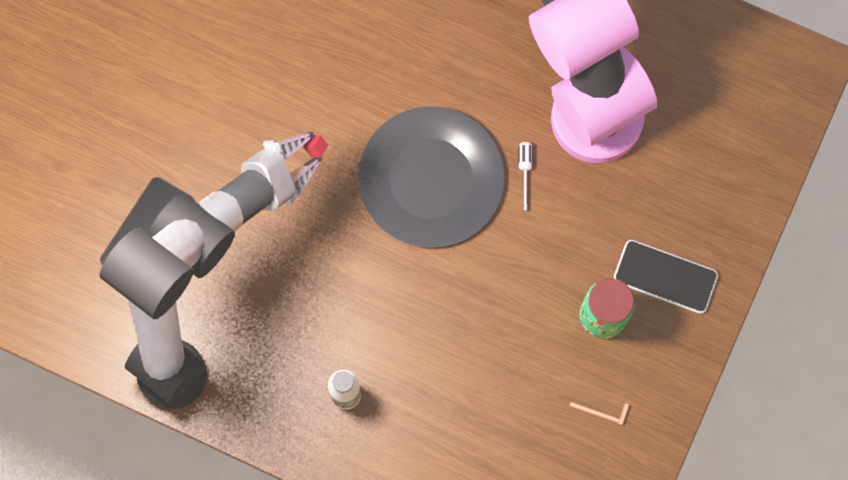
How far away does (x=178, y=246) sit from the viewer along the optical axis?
2.277 m

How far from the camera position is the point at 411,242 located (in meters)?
2.769

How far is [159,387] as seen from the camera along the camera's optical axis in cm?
261.0

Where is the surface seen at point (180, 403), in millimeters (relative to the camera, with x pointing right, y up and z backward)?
(-359, -241, -2695)

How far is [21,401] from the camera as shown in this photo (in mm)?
3588

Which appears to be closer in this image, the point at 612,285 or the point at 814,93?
the point at 612,285

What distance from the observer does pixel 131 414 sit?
3584mm

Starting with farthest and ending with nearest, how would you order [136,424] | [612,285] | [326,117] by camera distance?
[136,424] > [326,117] > [612,285]

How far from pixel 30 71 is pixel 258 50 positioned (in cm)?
35.5

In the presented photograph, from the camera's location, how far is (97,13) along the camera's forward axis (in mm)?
2866

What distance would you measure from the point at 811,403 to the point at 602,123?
1.160 metres

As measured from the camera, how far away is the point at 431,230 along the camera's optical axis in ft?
9.117

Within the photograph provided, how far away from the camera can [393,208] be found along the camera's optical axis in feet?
9.150

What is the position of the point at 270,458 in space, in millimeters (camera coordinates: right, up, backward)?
(-227, -324, -2710)

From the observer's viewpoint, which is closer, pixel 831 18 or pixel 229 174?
pixel 229 174

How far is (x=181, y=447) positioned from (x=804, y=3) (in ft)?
5.119

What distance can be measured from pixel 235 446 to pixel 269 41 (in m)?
0.634
